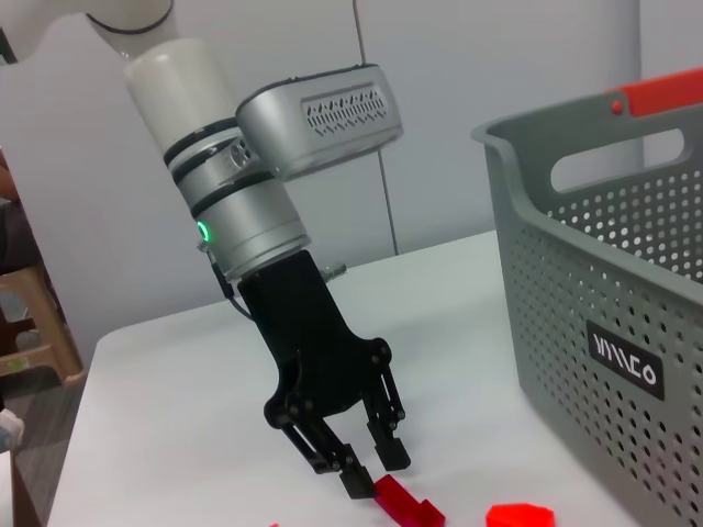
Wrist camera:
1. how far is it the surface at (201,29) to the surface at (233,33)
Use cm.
The 3D distance between the surface at (201,29) and the surface at (233,33) comes to 3.2 cm.
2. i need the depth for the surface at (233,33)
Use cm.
Along the camera's viewing axis, the surface at (233,33) is 68.8 cm out.
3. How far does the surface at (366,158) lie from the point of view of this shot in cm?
From where the picture was taken, the surface at (366,158) is about 76.1 cm away.
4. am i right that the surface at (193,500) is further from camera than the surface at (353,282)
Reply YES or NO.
NO
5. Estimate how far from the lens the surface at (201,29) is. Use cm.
The surface at (201,29) has a depth from the camera of 68.1 cm.
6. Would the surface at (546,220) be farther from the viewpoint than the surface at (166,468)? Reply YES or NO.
NO
